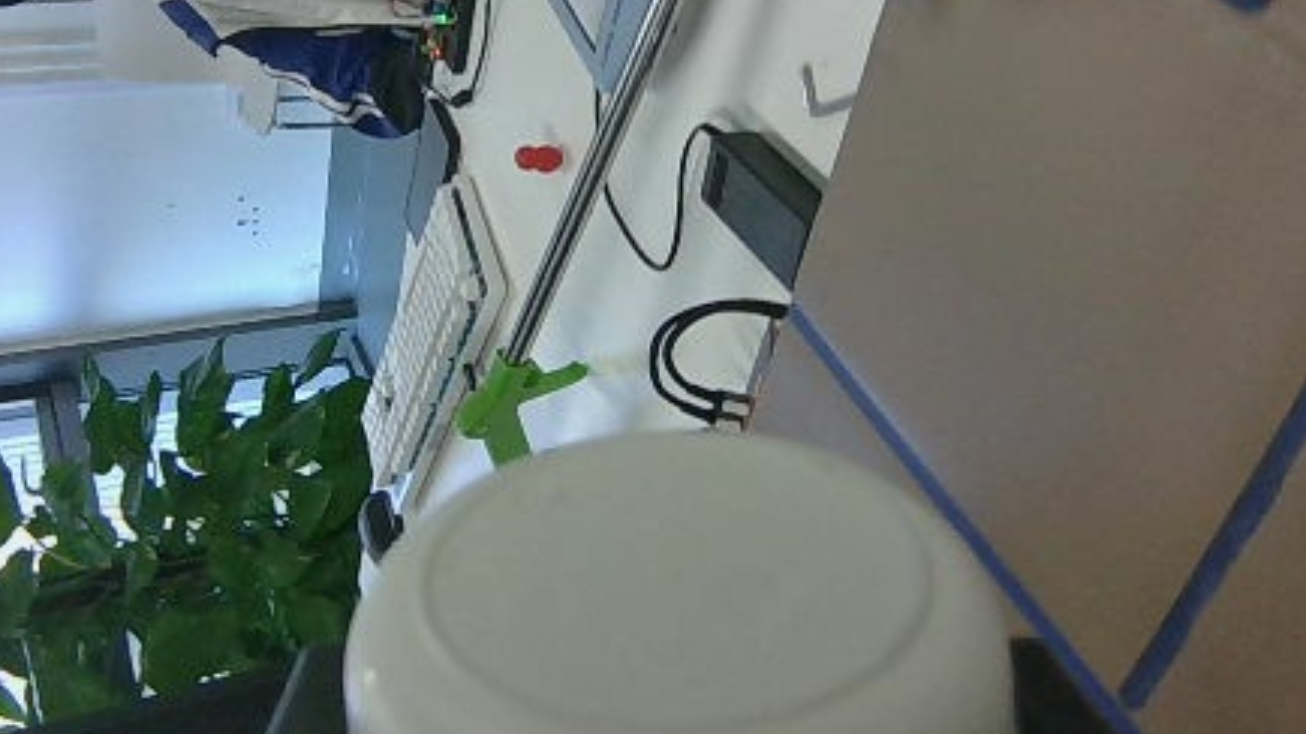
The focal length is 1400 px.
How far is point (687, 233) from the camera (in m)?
0.906
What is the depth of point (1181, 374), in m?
0.471
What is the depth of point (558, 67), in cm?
105.8
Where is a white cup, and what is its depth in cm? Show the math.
Location: (678, 675)
Edges: (347, 678), (1009, 678)
Apparent size = 1009 - 347 = 662 px
Physical size ~ 5.6 cm
Distance from the camera = focal length * physical size / apparent size = 1400 * 5.6 / 662 = 11.8 cm
